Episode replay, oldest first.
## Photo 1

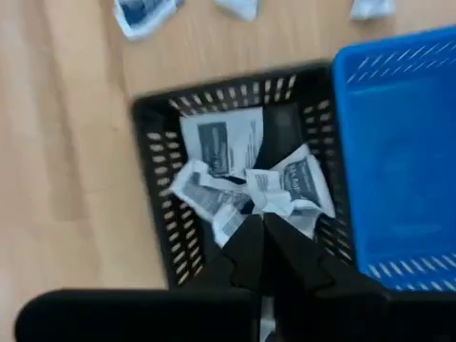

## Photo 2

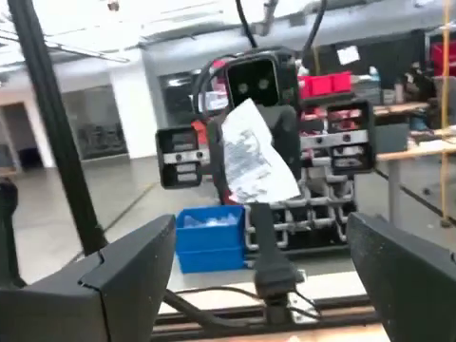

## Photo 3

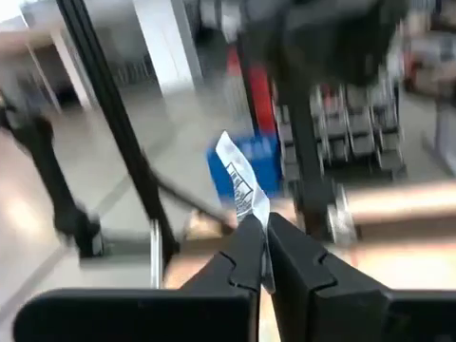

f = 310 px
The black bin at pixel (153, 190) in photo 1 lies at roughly 17.6 cm from the camera.
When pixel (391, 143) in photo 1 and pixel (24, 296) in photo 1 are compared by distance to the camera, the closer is pixel (391, 143) in photo 1.
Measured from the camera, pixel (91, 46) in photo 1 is 21.8 cm away.
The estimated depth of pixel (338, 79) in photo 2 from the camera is 219.1 cm.
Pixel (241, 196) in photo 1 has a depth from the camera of 19.8 cm.
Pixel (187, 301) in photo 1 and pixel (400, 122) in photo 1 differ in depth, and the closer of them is pixel (187, 301) in photo 1.
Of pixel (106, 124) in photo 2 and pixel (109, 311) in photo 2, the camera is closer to pixel (109, 311) in photo 2.
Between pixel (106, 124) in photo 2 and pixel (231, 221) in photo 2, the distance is 444.9 cm.
